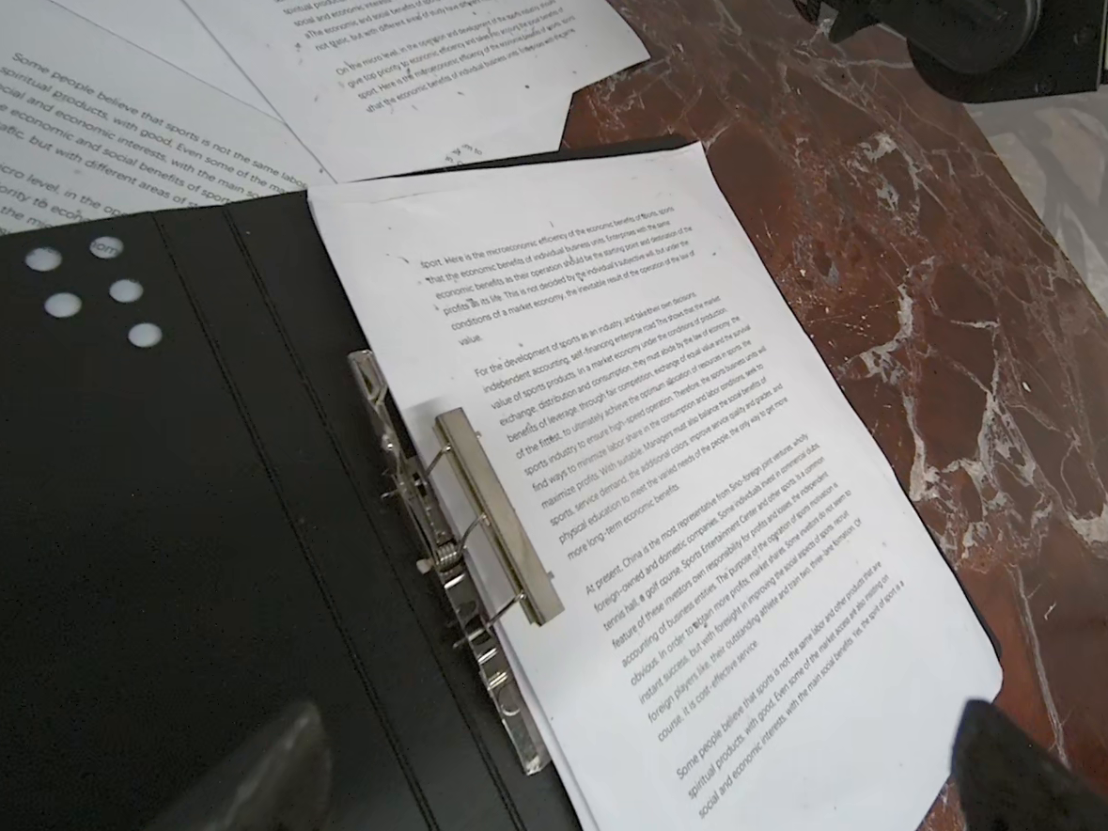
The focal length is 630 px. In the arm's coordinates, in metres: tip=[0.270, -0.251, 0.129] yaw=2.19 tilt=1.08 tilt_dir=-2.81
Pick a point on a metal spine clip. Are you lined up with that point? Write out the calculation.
Metal spine clip: pixel (444, 565)
Going straight down, the gripper lands at: (442, 765)
Error right in the picture ≈ -0.009 m
Error up in the picture ≈ 0.051 m
Picture right, in the arm's axes = (cos(yaw), sin(yaw)) = (cos(2.19), sin(2.19)) = (-0.580, 0.814)
Picture up, in the arm's axes = (-sin(yaw), cos(yaw)) = (-0.814, -0.580)
Move = error right × picture right + error up × picture up = -0.009 × (-0.580, 0.814) + 0.051 × (-0.814, -0.580) = (-0.036, -0.037) m
Target = tip + move = (0.270, -0.251) + (-0.036, -0.037) = (0.234, -0.288) m
Distance to move = √((-0.036)² + (-0.037)²) = 0.052 m
Lined up (within 0.02 m)? 0.052 ≥ 0.02, so no
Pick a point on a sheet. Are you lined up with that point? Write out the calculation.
Sheet: pixel (764, 659)
Going straight down, the gripper lands at: (442, 765)
Error right in the picture ≈ 0.119 m
Error up in the picture ≈ 0.033 m
Picture right, in the arm's axes = (cos(yaw), sin(yaw)) = (cos(2.19), sin(2.19)) = (-0.580, 0.814)
Picture up, in the arm's axes = (-sin(yaw), cos(yaw)) = (-0.814, -0.580)
Move = error right × picture right + error up × picture up = 0.119 × (-0.580, 0.814) + 0.033 × (-0.814, -0.580) = (-0.096, 0.078) m
Target = tip + move = (0.270, -0.251) + (-0.096, 0.078) = (0.174, -0.173) m
Distance to move = √((-0.096)² + 0.078²) = 0.124 m
Lined up (within 0.02 m)? 0.124 ≥ 0.02, so no
